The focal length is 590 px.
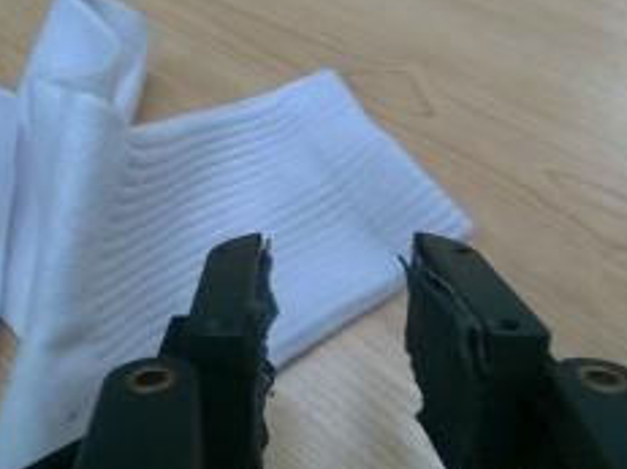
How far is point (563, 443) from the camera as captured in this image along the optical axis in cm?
6.8

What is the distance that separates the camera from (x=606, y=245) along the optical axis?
0.524 feet

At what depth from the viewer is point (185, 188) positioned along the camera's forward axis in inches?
6.37

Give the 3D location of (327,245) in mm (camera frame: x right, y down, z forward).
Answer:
(4, 3, 159)

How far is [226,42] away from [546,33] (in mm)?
106

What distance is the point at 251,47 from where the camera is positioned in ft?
0.65

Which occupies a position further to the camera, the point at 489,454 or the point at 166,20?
the point at 166,20

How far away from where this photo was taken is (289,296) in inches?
5.93

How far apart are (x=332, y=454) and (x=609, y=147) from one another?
0.389ft

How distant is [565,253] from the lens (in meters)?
0.16

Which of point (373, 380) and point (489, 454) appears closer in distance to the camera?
point (489, 454)

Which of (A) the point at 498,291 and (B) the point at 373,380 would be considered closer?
(A) the point at 498,291

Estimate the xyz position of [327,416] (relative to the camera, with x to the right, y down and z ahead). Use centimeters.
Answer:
(0.3, 4.3, 13.9)

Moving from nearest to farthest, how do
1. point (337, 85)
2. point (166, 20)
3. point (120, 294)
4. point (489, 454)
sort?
1. point (489, 454)
2. point (120, 294)
3. point (337, 85)
4. point (166, 20)

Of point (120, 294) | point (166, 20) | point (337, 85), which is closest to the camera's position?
point (120, 294)

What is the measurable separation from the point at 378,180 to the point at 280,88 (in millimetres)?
44

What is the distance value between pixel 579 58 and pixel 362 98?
0.234ft

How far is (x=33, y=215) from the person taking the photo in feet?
0.49

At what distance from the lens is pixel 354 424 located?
0.14 meters

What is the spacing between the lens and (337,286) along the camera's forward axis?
0.502ft

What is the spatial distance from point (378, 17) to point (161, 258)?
0.12 metres

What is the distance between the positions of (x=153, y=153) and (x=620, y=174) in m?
0.13

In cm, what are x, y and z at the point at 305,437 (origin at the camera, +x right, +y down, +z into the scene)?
(-0.2, 4.7, 13.6)
